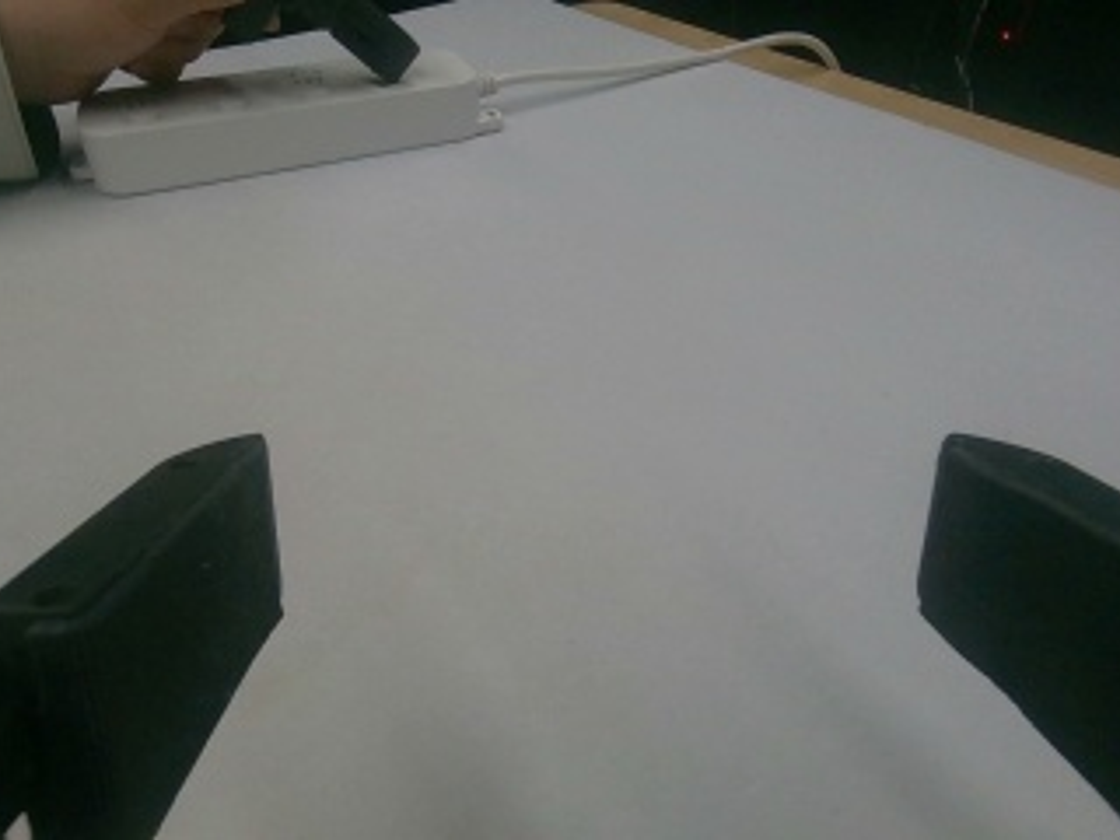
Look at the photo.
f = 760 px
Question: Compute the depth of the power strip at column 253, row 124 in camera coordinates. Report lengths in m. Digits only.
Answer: 0.375

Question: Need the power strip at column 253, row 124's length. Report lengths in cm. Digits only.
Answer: 19.5

